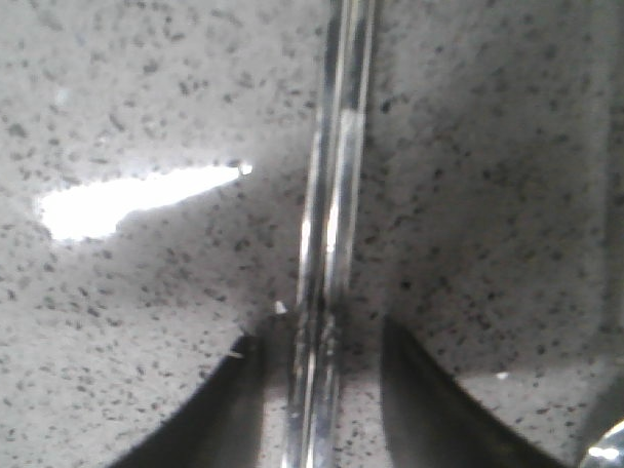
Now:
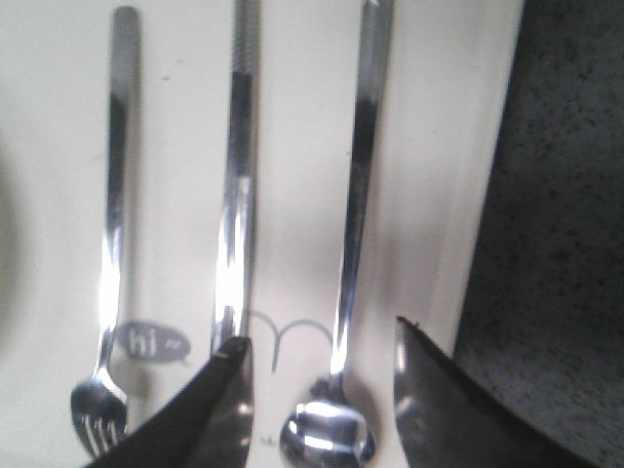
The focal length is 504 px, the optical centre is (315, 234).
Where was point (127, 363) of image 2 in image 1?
out of view
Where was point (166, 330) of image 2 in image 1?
out of view
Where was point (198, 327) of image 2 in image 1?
out of view
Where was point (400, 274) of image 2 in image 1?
out of view
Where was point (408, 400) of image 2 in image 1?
on the gripper
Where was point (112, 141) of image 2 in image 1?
out of view
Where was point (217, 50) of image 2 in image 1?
out of view
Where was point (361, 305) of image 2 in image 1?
out of view
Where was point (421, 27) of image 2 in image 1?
out of view
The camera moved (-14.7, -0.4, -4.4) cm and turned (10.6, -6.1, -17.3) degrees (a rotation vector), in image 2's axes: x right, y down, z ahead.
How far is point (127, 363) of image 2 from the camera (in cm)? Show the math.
Match in image 1: out of view, so can't triangulate
Estimated depth ≈ 20.2 cm
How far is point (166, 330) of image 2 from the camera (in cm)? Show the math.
Match in image 1: out of view, so can't triangulate
Estimated depth ≈ 19.7 cm
